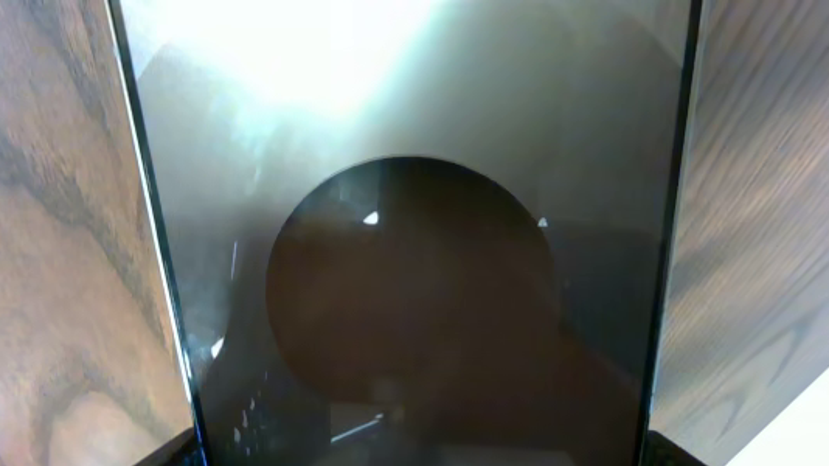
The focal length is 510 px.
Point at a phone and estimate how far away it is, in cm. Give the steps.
Pixel: (410, 154)
Opposite edges: (165, 278), (665, 278)
Size in pixels = 665 − 165 = 500 px
True size ≈ 8.0 cm
Depth = focal length × true size ÷ size in pixels = 510 × 8.0 ÷ 500 = 8.2 cm
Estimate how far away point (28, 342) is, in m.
0.20
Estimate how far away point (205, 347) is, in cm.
8.4
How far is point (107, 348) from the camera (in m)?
0.22
